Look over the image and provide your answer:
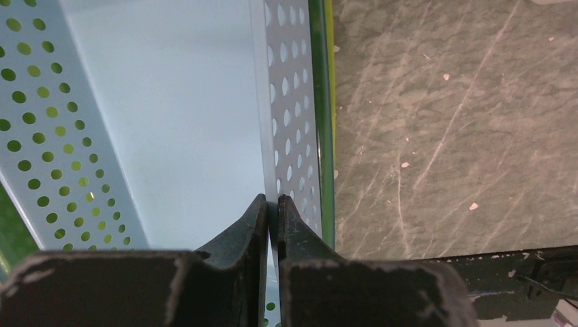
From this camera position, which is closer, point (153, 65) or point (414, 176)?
point (153, 65)

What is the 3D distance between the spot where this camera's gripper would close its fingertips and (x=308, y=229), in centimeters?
5.5

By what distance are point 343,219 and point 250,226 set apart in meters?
0.256

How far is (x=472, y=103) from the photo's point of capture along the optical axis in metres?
0.290

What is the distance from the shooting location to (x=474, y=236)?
359 millimetres

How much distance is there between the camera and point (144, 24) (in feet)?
0.709

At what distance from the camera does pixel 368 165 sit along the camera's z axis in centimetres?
31.3

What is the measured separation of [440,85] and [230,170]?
0.706 ft

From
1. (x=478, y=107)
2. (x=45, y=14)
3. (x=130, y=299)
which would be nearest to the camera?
(x=130, y=299)

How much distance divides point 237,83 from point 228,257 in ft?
0.535

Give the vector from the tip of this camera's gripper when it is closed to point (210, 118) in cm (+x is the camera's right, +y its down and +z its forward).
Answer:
(-5.5, -5.4, 8.1)

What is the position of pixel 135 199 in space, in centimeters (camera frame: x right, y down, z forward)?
(-14.7, 3.3, 28.2)

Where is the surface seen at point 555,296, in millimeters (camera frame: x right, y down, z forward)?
(366, 179, 400)

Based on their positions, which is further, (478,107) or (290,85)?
(478,107)

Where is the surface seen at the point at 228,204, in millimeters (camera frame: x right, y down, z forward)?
(-52, 33, 255)

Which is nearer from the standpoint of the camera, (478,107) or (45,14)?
(45,14)

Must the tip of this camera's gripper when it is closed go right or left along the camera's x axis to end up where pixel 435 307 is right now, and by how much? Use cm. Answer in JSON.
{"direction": "right", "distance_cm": 2.2}

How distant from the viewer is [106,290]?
32 millimetres

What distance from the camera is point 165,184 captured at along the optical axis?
268mm

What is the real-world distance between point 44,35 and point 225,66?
13.3 cm

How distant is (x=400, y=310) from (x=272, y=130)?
94 millimetres

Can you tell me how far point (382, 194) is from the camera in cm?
32.8

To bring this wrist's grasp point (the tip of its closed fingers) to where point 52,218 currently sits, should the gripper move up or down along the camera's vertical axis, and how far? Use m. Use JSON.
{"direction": "down", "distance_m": 0.024}

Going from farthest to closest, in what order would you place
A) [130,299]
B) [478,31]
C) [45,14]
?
[478,31]
[45,14]
[130,299]

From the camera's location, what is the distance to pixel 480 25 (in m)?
0.262

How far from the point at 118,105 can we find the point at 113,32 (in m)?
0.057

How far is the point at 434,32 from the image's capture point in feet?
0.860
